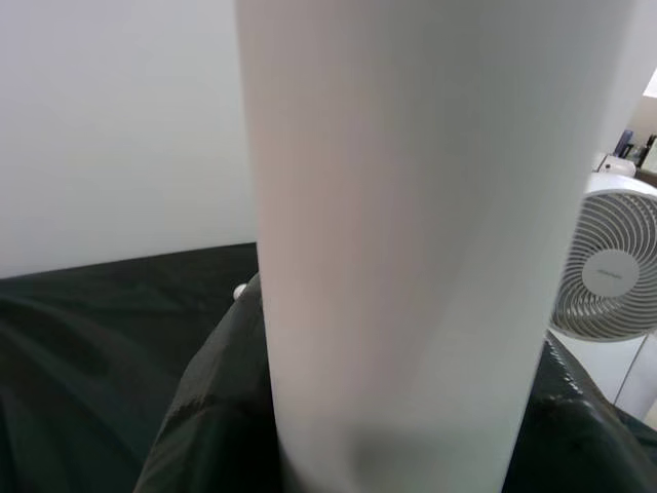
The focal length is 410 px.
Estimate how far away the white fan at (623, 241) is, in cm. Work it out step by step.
Actual size ≈ 24.0 cm
Edge pixels: (599, 340), (639, 181)
Size in the image = √((639 - 599)² + (340 - 181)²) = 164 px
Distance = focal length · actual size / size in the image = 410 · 24.0 / 164 = 60.0 cm
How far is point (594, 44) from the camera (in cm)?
4.3
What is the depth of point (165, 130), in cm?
53.3
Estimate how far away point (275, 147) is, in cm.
5.1
